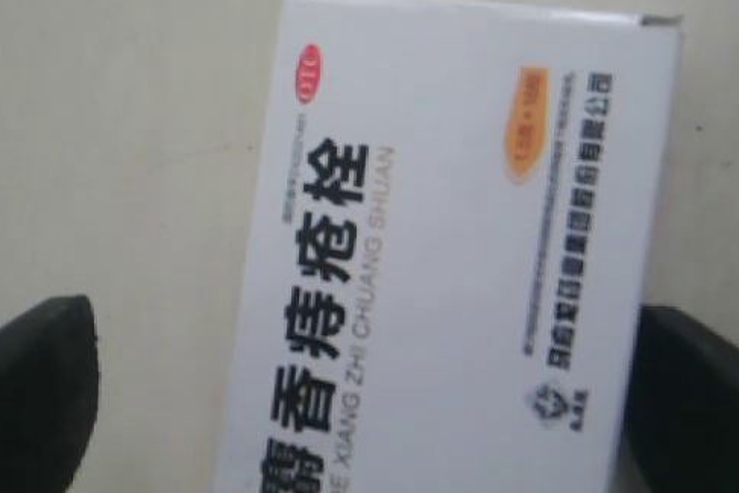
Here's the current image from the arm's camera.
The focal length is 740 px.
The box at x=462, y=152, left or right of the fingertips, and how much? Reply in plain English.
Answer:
Compared with the fingertips, the box sits off to the side by 1.3 centimetres right.
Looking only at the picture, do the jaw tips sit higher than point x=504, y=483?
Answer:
Yes.
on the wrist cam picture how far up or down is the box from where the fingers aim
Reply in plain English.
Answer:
In the gripper frame, the vertical correction needed to align with the box is 3.4 centimetres up.
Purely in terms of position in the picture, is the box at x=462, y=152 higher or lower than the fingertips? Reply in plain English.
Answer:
In the picture, the box at x=462, y=152 appears higher than the fingertips.
